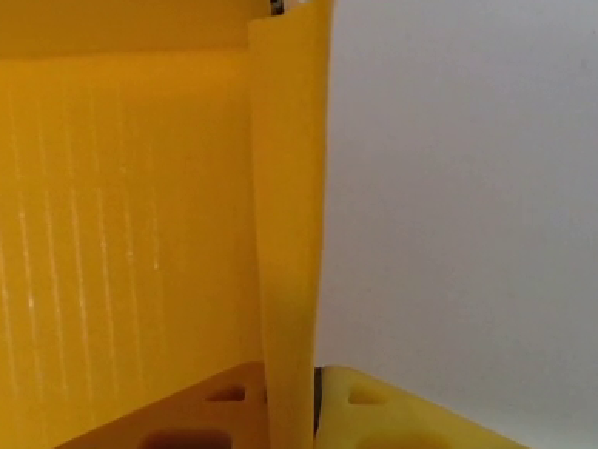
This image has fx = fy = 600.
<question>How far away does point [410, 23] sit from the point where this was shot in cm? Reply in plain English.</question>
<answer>Roughly 14.3 cm.</answer>
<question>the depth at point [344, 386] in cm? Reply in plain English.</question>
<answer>Looks like 8.6 cm.</answer>
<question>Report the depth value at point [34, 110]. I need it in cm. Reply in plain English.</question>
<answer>Looks like 13.7 cm.</answer>
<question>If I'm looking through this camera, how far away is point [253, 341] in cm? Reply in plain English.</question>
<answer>Roughly 14.0 cm.</answer>
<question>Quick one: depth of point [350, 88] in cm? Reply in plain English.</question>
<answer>Point [350, 88] sits about 14.5 cm away.</answer>
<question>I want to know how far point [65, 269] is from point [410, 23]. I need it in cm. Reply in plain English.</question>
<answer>About 10.1 cm.</answer>
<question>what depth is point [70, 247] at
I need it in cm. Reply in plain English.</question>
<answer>I'd estimate 14.1 cm.</answer>
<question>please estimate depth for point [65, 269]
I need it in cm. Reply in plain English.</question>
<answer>I'd say 14.2 cm.</answer>
